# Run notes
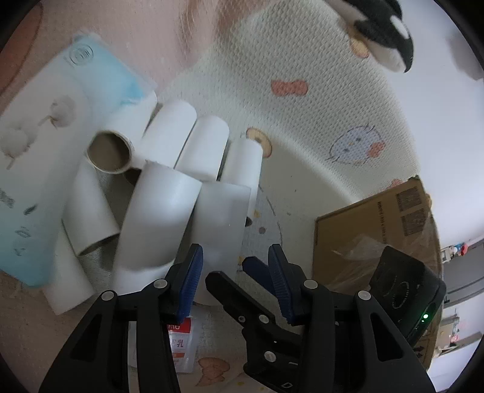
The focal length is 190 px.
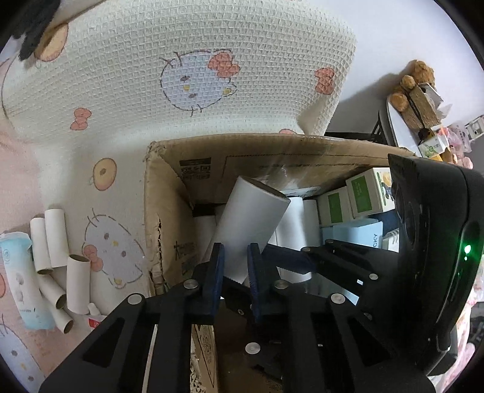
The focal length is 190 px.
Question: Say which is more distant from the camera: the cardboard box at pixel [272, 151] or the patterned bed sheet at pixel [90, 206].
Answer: patterned bed sheet

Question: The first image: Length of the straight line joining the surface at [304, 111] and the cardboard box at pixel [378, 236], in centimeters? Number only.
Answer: 23.2

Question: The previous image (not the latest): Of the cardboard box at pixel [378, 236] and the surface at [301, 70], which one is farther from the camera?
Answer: surface at [301, 70]

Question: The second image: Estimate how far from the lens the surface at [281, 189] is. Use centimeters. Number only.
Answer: 18.9

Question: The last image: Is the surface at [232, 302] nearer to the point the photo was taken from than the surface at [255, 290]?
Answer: no

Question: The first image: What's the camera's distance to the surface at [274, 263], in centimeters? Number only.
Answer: 9.8

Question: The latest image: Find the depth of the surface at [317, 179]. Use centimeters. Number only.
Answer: 18.2

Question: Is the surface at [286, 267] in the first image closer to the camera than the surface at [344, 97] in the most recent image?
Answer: yes

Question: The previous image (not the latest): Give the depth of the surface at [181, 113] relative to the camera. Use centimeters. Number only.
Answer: 17.4

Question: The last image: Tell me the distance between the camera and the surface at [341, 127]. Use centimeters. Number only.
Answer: 68.3

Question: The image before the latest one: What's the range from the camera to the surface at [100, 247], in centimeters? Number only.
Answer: 12.4

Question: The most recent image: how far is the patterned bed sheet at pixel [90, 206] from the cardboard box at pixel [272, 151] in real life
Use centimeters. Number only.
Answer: 30.7

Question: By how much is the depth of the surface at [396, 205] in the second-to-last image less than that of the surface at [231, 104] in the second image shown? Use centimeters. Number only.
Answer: 10.1

